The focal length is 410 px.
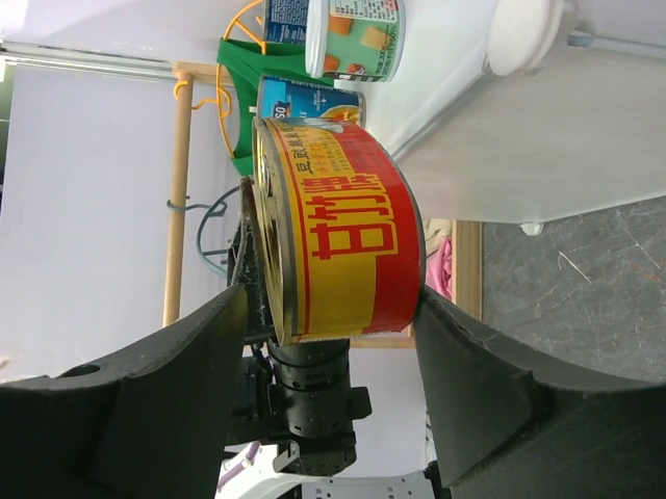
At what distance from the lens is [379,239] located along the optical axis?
0.119 meters

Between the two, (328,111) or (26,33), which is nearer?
(328,111)

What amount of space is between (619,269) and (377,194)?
0.461 meters

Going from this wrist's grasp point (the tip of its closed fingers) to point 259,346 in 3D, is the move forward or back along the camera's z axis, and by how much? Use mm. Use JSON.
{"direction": "forward", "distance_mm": 145}

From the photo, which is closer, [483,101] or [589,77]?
[589,77]

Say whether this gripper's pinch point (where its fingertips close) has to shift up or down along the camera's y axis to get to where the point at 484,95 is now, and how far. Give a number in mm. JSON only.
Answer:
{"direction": "up", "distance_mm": 95}

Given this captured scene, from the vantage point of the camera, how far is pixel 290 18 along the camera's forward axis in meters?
0.432

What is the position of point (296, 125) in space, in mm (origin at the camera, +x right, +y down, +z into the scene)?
(-14, -49, 157)

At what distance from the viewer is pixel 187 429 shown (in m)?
0.086

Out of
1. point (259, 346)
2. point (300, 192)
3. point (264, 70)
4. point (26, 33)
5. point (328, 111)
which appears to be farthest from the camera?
point (26, 33)

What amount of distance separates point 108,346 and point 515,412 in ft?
3.038

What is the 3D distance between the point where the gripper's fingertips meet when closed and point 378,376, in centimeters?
83.4

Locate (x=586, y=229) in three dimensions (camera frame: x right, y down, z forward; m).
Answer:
(0.320, -0.027, 0.509)

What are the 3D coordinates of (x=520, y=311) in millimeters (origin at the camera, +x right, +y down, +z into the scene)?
(293, 94, 629)

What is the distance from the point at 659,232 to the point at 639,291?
0.066 m

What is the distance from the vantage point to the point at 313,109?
414 millimetres

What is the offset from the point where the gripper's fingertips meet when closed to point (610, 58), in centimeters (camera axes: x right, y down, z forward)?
(11.7, -9.7, 1.7)

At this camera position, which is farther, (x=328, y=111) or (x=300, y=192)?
(x=328, y=111)

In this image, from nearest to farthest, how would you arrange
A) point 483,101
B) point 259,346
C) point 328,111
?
point 483,101 → point 259,346 → point 328,111

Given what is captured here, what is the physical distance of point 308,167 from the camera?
0.130 meters

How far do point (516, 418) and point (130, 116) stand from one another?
38.19 inches

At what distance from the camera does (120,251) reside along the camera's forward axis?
33.26 inches

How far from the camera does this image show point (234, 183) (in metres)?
0.878

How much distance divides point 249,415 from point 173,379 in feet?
0.735

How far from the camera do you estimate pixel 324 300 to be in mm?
119

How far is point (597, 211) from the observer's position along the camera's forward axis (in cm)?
49.4

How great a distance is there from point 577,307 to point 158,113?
33.69 inches
